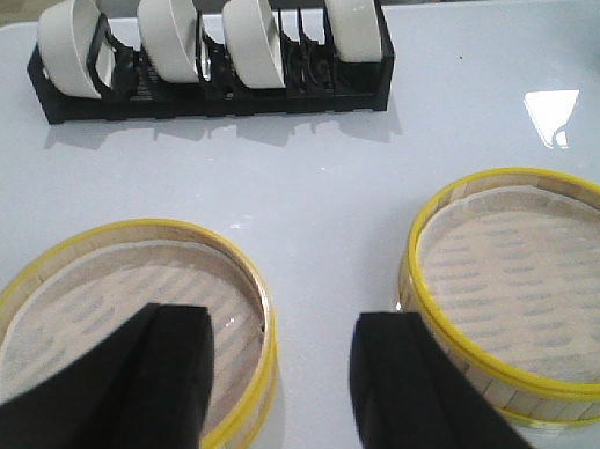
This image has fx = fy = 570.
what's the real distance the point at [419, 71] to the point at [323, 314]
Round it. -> roughly 37 cm
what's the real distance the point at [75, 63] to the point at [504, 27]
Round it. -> roughly 56 cm
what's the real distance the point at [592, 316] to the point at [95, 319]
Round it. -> roughly 41 cm
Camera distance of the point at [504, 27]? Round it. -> roughly 78 cm
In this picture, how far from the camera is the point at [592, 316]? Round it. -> roughly 47 cm
